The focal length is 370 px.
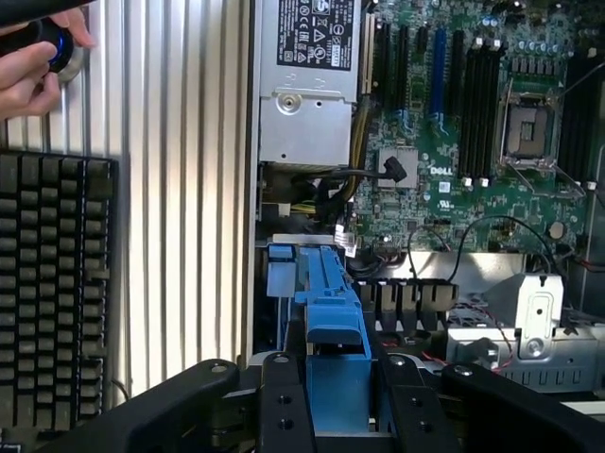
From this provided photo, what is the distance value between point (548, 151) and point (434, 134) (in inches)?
5.66

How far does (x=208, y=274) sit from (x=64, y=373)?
17.8cm

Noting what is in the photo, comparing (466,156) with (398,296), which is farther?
(466,156)

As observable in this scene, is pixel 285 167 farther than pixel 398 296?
No

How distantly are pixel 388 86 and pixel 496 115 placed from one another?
13.4cm

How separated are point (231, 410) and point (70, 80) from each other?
42.4 cm

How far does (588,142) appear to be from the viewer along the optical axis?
0.44 meters

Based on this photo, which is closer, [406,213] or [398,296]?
[398,296]

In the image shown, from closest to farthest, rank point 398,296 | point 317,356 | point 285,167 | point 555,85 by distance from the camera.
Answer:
point 317,356
point 285,167
point 398,296
point 555,85

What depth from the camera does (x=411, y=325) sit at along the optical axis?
14.03 inches

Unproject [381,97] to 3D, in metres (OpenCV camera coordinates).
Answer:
(0.086, -0.144, 0.401)

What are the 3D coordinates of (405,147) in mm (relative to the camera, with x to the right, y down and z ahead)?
(115, -92, 414)

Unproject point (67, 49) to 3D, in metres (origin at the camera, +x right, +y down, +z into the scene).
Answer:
(-0.234, -0.181, 0.367)

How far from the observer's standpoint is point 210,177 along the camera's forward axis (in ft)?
1.37

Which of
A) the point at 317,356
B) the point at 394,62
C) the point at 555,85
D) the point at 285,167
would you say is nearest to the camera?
the point at 317,356

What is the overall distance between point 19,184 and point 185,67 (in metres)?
0.21

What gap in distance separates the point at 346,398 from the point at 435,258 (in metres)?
0.36

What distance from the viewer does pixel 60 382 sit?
390mm

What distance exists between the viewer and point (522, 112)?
0.43m

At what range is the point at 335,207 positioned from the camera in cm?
34.8

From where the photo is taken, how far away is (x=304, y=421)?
0.08 metres

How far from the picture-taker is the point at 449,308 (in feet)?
1.19

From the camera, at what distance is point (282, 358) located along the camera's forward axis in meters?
0.11
